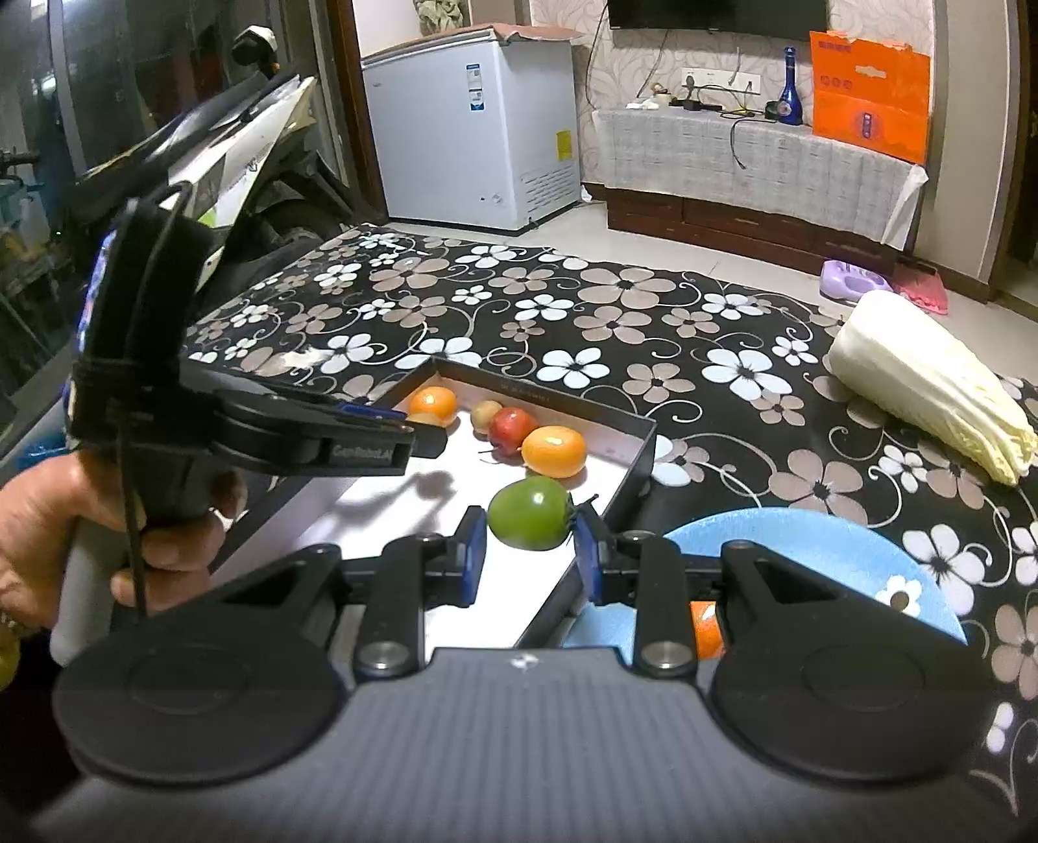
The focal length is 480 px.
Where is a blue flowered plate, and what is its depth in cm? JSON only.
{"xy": [837, 548], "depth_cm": 20.4}
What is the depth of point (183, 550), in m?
0.144
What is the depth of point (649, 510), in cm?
27.2
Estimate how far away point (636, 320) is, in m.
0.442
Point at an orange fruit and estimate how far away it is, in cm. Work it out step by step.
Pixel: (556, 452)
Edge pixels: (521, 452), (586, 452)
Span in pixels = 586 - 521 = 65 px
Physical span ≈ 3.8 cm
Distance from the camera = focal length × physical span / span in pixels = 480 × 3.8 / 65 = 28.1 cm
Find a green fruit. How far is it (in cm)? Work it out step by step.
Pixel: (531, 510)
Edge pixels: (527, 550), (532, 477)
Span in pixels = √((532 - 527)² + (550 - 477)²) = 73 px
Physical span ≈ 2.1 cm
Distance from the camera = focal length × physical span / span in pixels = 480 × 2.1 / 73 = 13.8 cm
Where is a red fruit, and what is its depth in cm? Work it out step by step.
Pixel: (510, 425)
Edge pixels: (495, 449), (524, 410)
Span in pixels = √((524 - 495)² + (449 - 410)²) = 49 px
Physical span ≈ 3.1 cm
Distance from the camera = focal length × physical span / span in pixels = 480 × 3.1 / 49 = 30.4 cm
